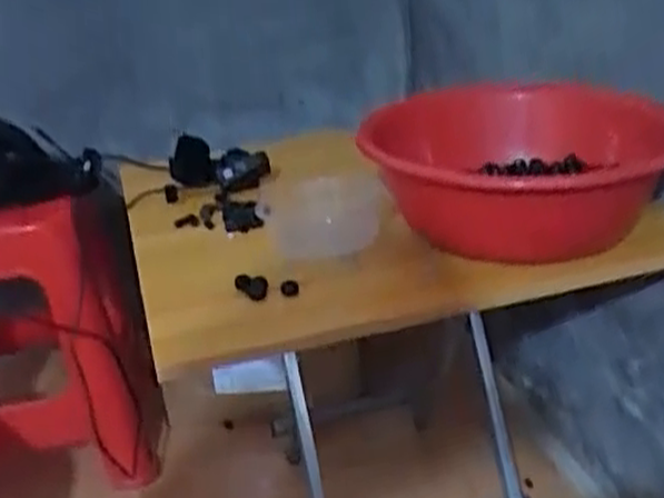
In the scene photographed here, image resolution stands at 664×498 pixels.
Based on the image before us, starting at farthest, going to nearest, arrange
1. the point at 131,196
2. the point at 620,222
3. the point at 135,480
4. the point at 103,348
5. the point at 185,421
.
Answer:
the point at 185,421, the point at 135,480, the point at 103,348, the point at 131,196, the point at 620,222

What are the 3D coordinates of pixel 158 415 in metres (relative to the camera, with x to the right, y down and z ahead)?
(-0.274, 0.263, 1.386)

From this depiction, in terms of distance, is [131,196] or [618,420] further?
[618,420]

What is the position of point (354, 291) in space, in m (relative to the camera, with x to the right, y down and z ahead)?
(0.023, 0.043, 0.881)

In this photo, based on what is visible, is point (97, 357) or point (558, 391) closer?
point (97, 357)

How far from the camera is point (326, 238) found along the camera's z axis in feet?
3.466

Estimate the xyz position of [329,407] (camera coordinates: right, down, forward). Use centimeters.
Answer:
(-0.4, 26.7, 146.8)

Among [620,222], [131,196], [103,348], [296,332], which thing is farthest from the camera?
[103,348]

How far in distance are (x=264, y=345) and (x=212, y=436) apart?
77.2cm

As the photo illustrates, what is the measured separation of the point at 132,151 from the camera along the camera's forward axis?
49.93 inches

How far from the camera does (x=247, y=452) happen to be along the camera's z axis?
143.6 centimetres

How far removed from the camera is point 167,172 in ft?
3.431

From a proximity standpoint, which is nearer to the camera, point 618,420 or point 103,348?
point 103,348

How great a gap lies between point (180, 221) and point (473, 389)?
54.3cm

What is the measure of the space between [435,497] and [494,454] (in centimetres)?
12.8

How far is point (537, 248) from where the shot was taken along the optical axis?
3.184ft

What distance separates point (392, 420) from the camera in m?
1.396

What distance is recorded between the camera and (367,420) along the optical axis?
55.94 inches

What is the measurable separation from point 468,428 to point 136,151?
2.138 feet

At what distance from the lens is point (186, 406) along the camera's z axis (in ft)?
4.877

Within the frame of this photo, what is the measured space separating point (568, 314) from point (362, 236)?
1.431 ft

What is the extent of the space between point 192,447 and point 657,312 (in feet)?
2.613

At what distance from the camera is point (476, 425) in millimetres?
1324
